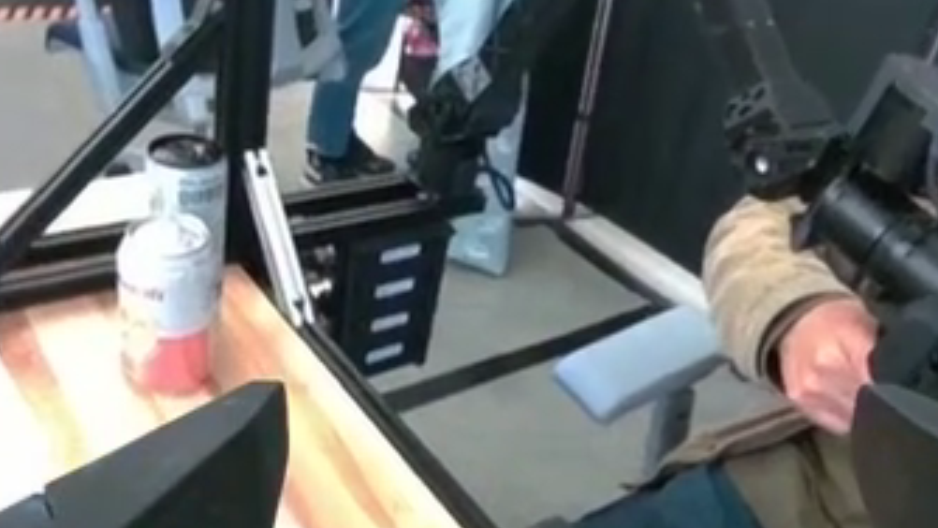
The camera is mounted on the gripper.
The longest side of the can near column 164, row 251 is approximately thirteen centimetres.
The estimated width of the can near column 164, row 251 is six centimetres.
The can near column 164, row 251 lies at roughly sixty-one centimetres from the camera.
